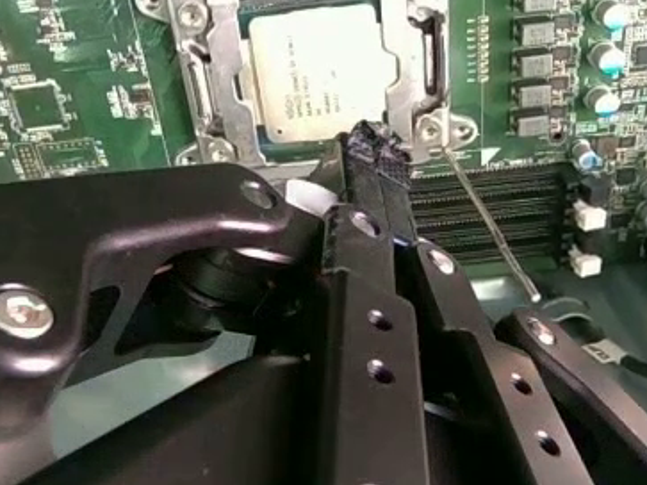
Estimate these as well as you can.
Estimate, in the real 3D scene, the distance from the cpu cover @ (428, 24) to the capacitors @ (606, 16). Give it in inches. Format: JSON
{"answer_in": 2}
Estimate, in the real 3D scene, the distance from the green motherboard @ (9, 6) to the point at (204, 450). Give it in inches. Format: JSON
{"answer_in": 7}
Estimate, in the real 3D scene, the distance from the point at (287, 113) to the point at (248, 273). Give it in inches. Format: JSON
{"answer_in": 5}
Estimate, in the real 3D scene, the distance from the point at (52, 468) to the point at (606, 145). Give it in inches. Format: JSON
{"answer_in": 9}
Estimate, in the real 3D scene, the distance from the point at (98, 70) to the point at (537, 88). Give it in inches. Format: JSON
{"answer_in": 6}
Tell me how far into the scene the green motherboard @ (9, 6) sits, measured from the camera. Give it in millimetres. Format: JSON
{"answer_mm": 210}
